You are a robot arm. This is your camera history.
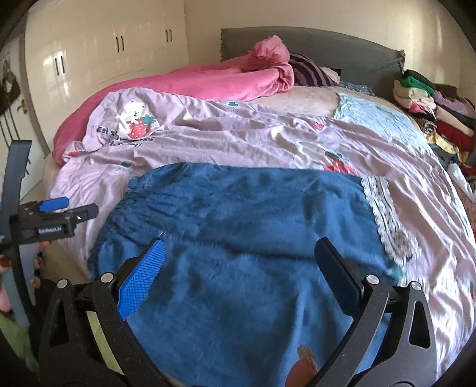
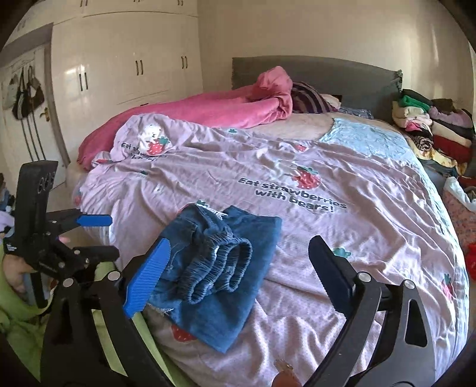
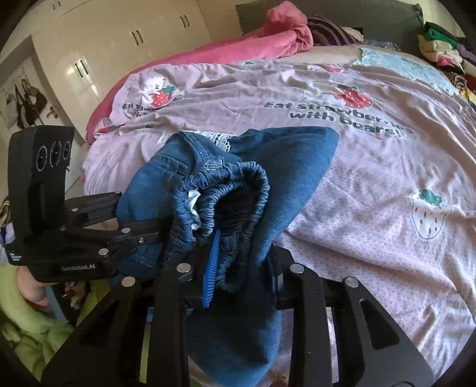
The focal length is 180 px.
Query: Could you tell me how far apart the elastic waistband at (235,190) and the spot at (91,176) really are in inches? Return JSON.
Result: {"value_in": 19.2}
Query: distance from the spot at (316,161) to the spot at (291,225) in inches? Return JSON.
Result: {"value_in": 2.2}
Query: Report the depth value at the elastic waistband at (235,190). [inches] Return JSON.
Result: {"value_in": 4.7}
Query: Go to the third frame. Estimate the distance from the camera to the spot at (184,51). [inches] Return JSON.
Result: {"value_in": 78.5}
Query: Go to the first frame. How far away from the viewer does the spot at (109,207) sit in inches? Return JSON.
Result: {"value_in": 11.4}
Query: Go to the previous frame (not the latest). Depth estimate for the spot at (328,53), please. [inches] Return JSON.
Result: {"value_in": 59.2}
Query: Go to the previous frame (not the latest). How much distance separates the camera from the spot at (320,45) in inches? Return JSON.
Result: {"value_in": 58.8}
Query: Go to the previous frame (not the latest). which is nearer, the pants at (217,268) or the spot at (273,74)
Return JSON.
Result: {"value": "pants at (217,268)"}
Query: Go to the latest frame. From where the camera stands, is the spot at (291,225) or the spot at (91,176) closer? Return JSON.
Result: {"value": "spot at (291,225)"}
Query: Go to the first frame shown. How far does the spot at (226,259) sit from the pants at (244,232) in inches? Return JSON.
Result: {"value_in": 1.7}
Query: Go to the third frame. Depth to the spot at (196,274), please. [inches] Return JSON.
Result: {"value_in": 3.0}
